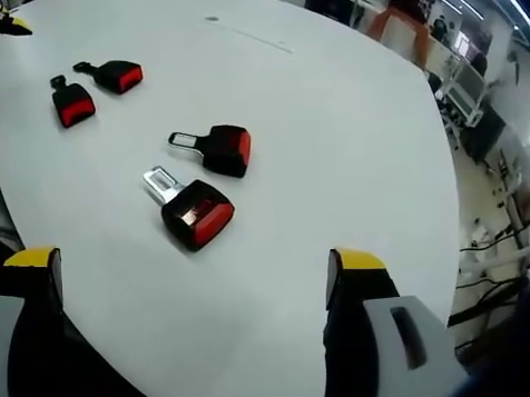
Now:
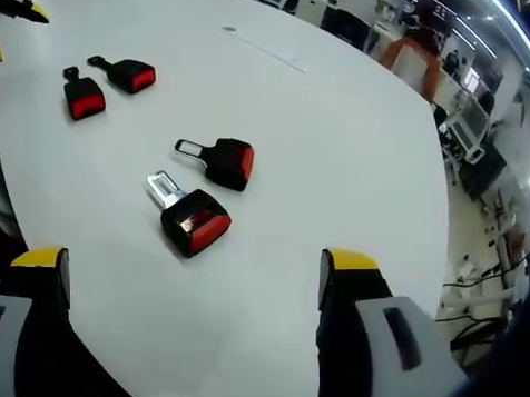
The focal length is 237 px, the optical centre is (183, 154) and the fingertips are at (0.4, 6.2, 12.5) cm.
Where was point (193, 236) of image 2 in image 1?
[196, 228]
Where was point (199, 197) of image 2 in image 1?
[199, 188]
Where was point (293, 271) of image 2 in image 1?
[304, 257]
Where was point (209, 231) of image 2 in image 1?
[213, 222]
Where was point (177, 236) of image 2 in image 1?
[180, 230]
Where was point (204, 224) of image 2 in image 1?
[206, 215]
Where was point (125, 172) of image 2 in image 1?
[120, 172]
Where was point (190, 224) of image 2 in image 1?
[192, 216]
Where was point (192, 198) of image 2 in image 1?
[191, 190]
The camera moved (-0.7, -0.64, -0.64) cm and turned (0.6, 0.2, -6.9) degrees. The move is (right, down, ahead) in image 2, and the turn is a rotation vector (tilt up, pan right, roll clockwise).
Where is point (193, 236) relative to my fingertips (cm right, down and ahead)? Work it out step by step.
Same point in image 1: (196, 228)
Lens distortion: small
With the camera's turn undone = (196, 228) rotated by (-0.6, -0.2, 6.9) degrees = (186, 232)
Shift in x = 186 - 193 = -7 px, too small to triangulate
Estimated depth ≈ 19.2 cm
Right of the camera ≈ 0.8 cm
Down from the camera ≈ 7.0 cm
Offset = (right, down, depth) - fingertips = (0.8, 7.0, 19.2) - (0.4, 6.2, 12.5) = (0.4, 0.8, 6.7) cm
If I closed now, would that point be between the fingertips? no
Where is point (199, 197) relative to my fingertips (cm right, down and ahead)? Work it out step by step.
Same point in image 1: (199, 188)
Lens distortion: small
With the camera's turn undone = (199, 188) rotated by (-0.6, -0.2, 6.9) degrees = (194, 192)
Shift in x = 194 - 199 = -5 px, too small to triangulate
Estimated depth ≈ 21.7 cm
Right of the camera = (x - centre x) · depth / focal length = (199 - 183) · 21.7 / 237 = 1.5 cm
Down from the camera = (y - centre y) · depth / focal length = (197 - 154) · 21.7 / 237 = 3.9 cm
Offset = (right, down, depth) - fingertips = (1.5, 3.9, 21.7) - (0.4, 6.2, 12.5) = (1.1, -2.3, 9.2) cm
If I closed now, would that point be between the fingertips? no
